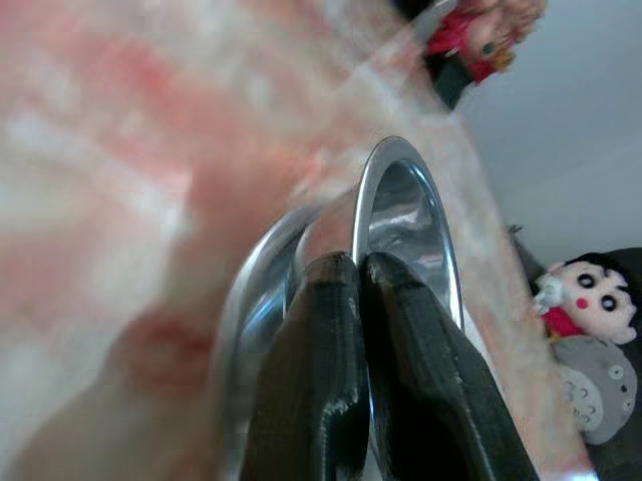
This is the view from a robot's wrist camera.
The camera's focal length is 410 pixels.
Prompt: Does the gap between the lens and the spot at x=133, y=389 exceed 0.07 m? Answer in JSON.
Response: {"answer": true}

Prompt: The spot at x=263, y=121 further away than the spot at x=345, y=112? Answer in JSON.
Response: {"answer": false}

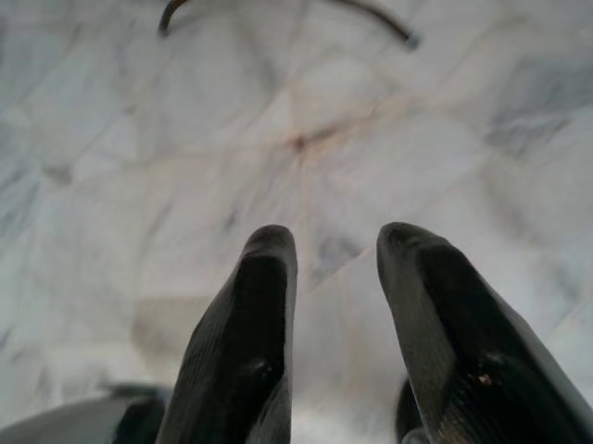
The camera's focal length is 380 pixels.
Prompt: Does the gap between the lens and the spot at x=194, y=260 exceed 1 m? Answer in JSON.
Response: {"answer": false}

Prompt: The spot at x=133, y=212 further away than the spot at x=383, y=429? Answer in JSON.
Response: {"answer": true}

